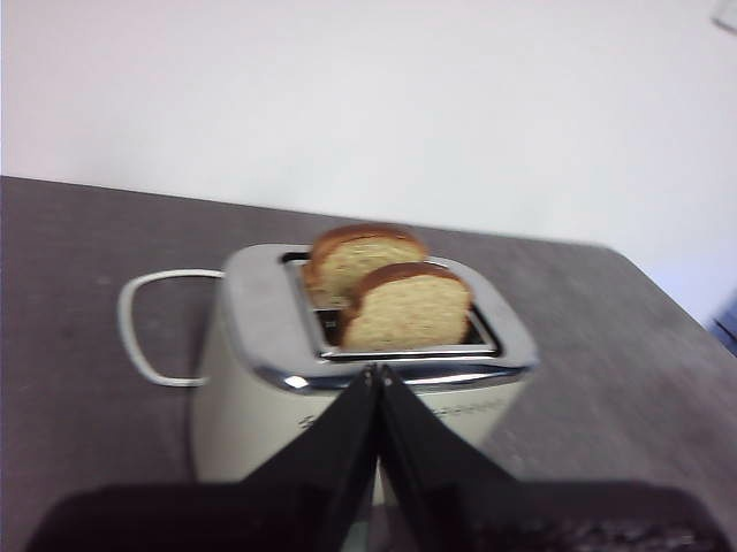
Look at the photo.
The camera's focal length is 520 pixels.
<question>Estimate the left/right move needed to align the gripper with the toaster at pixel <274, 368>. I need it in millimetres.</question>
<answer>Left: 64 mm.</answer>
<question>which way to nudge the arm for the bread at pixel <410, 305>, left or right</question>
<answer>Right.</answer>
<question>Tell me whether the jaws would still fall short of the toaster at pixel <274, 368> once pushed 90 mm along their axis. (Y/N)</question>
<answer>Y.</answer>
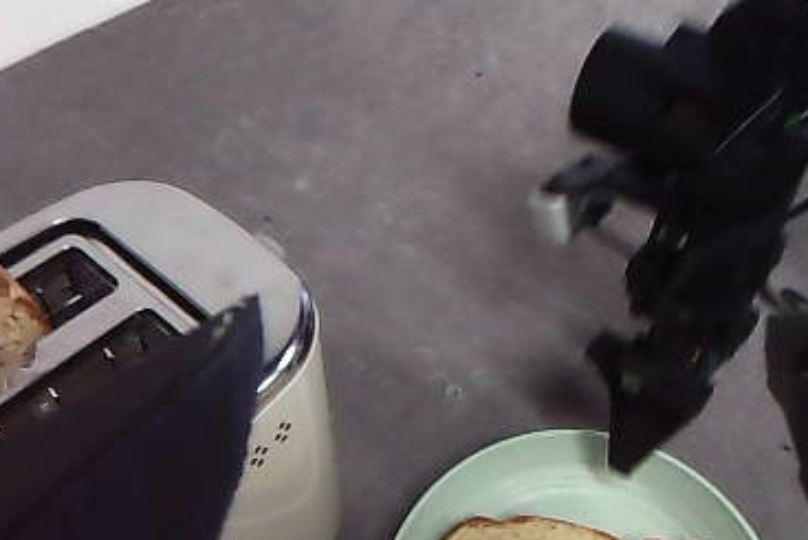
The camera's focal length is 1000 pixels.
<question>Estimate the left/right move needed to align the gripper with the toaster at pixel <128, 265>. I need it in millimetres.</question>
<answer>Left: 171 mm.</answer>
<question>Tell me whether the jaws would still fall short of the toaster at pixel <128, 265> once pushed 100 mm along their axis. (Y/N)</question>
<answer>Y.</answer>
